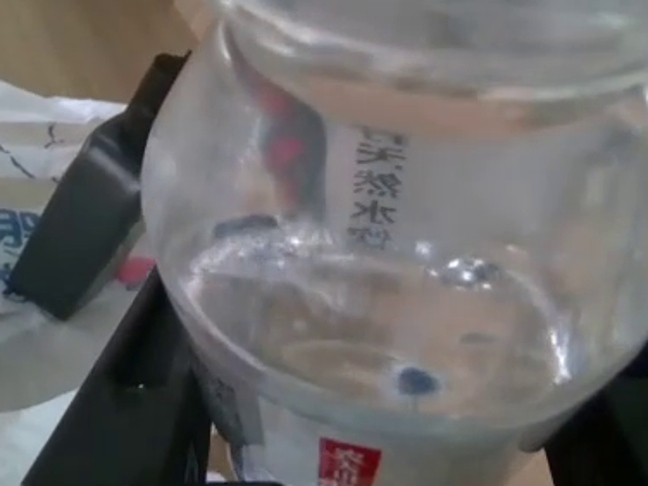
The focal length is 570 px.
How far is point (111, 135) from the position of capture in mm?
232

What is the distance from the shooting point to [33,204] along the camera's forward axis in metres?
0.30

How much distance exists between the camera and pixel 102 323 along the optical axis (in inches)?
11.26

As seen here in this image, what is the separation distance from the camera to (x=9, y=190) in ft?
0.94

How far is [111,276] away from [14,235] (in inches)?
2.13

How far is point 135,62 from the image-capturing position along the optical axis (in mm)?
528

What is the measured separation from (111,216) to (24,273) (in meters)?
0.06

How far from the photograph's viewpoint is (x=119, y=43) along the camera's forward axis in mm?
536

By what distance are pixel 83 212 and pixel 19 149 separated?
9.0 cm

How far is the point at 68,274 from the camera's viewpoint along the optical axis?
0.836 feet

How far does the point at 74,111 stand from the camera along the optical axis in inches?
12.78

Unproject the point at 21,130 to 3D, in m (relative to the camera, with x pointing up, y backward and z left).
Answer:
(0.062, -0.302, 0.166)

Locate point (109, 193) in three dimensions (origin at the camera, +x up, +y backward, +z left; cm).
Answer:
(2.1, -23.4, 9.0)
